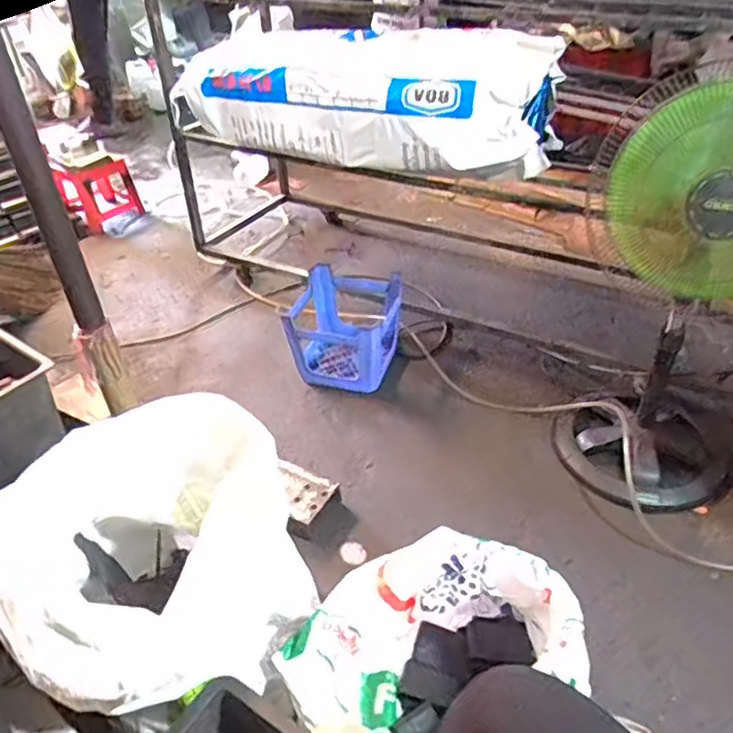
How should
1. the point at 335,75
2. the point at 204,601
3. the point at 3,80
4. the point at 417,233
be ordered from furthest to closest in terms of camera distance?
the point at 417,233 → the point at 335,75 → the point at 3,80 → the point at 204,601

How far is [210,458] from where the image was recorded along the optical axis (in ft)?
2.984

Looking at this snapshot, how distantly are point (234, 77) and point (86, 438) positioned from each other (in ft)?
3.979

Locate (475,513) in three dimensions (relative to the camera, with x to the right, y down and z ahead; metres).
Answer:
(0.264, 0.358, 1.527)

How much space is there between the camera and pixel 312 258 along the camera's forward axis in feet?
8.190

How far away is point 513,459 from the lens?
160.5 cm

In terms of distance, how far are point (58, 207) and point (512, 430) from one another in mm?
1182

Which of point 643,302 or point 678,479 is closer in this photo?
point 678,479

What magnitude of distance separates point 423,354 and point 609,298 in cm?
80.9

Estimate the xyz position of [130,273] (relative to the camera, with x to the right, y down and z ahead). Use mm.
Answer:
(-891, -353, 2376)

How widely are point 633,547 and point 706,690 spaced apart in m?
0.294

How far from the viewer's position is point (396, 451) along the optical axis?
5.383 feet

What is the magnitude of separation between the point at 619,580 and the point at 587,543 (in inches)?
3.84

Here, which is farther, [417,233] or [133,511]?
[417,233]

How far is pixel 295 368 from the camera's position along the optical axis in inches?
70.80

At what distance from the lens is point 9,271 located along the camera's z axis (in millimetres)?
2137

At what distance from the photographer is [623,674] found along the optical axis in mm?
1137

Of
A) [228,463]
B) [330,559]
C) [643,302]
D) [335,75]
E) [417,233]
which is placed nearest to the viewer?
[228,463]

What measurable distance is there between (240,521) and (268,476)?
130mm

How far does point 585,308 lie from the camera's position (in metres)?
2.157

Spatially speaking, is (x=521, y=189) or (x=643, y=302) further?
(x=643, y=302)

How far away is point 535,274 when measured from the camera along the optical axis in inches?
86.93

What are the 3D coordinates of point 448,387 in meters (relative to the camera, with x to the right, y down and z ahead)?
(0.228, 0.059, 1.748)
